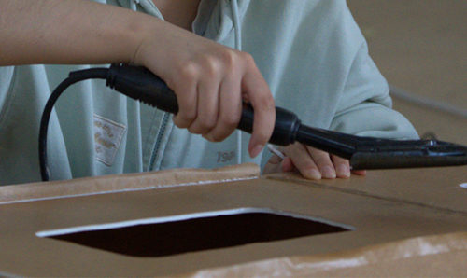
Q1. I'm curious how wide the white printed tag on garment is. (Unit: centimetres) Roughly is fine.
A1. 3 cm

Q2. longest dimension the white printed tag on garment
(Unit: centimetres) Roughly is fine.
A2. 5 cm

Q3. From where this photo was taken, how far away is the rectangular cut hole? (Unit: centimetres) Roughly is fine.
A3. 72 cm

